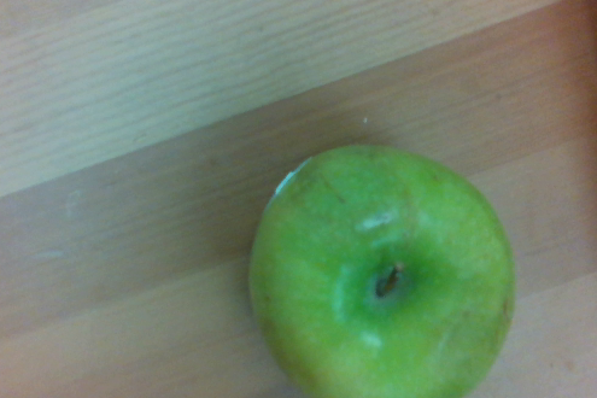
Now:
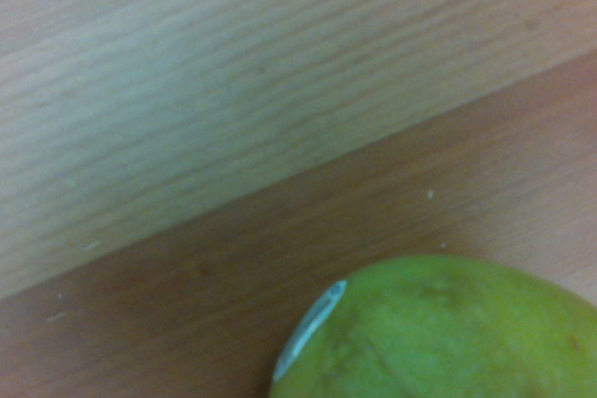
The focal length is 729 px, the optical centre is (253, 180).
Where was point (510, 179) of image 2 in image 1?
[419, 113]
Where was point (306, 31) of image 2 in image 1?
[291, 6]
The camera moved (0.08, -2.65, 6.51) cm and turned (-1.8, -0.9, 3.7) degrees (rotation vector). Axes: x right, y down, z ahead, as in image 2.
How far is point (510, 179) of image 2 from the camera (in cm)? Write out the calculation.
Same point in image 1: (419, 113)
Lens distortion: small
With the camera's turn undone = (419, 113) rotated by (1.8, 0.9, -3.7) degrees = (426, 79)
Disparity in y = 79 - 179 = -100 px
Pixels from centre = 79 - 180 = -101 px
Depth = (focal length * move down - pixels from centre * move ahead) / disparity = (729 * (-2.65) - (-101) * 6.51) / (-100) = (-1931.85 - (-657.51)) / (-100) = -1274.34 / (-100) = 12.7 cm
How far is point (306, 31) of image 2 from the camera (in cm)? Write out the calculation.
Same point in image 1: (291, 6)
Lens distortion: small
With the camera's turn undone = (291, 6) rotated by (1.8, 0.9, -3.7) degrees = (291, -21)
Disparity in y = -21 - 31 = -52 px
Pixels from centre = -21 - 180 = -201 px
Depth = (focal length * move down - pixels from centre * move ahead) / disparity = (729 * (-2.65) - (-201) * 6.51) / (-52) = (-1931.85 - (-1308.51)) / (-52) = -623.34 / (-52) = 12.0 cm
